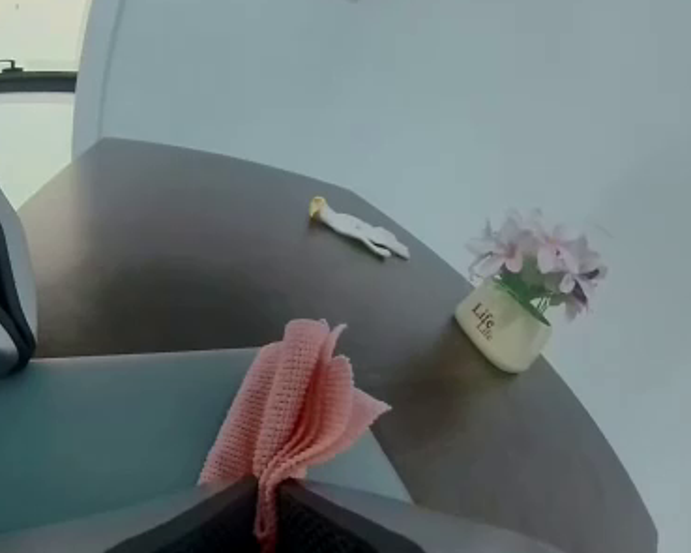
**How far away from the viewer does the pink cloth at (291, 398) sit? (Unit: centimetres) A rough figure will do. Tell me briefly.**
It's roughly 11 centimetres from the lens.

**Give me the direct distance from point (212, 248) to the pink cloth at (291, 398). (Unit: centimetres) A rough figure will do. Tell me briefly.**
Straight line: 23 centimetres.

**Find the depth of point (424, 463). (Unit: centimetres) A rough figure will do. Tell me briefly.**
Roughly 17 centimetres.

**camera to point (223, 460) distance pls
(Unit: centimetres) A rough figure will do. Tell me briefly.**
Estimated at 10 centimetres.

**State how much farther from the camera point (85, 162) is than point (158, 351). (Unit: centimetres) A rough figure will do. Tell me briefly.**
Point (85, 162) is 23 centimetres farther back.

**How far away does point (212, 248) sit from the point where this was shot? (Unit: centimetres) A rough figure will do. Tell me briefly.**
It's 28 centimetres away.

